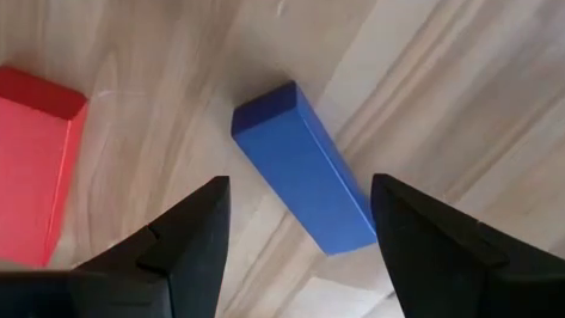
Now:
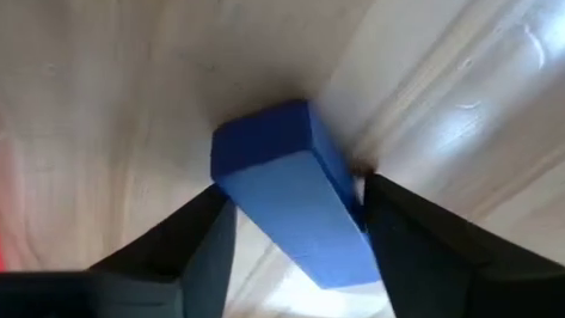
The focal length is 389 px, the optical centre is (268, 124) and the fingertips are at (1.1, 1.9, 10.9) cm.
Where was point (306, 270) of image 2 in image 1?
[316, 240]
